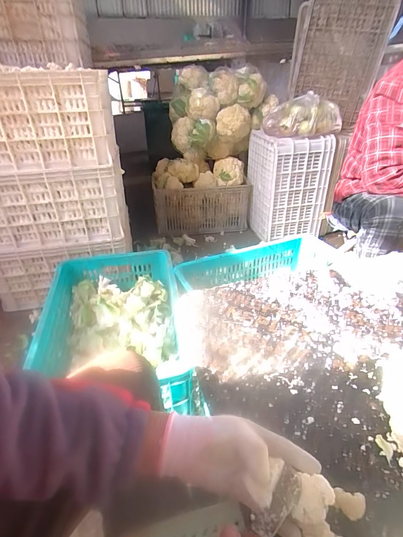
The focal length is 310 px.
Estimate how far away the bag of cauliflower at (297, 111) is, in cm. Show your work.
Edge pixels: (262, 125), (341, 115)
Real size ≈ 36.2 cm
Size in pixels = sqrt((341 - 262)^2 + (125 - 115)^2) = 80 px
Distance from the camera = focal length * real size / size in pixels = 310 * 36.2 / 80 = 140.3 cm
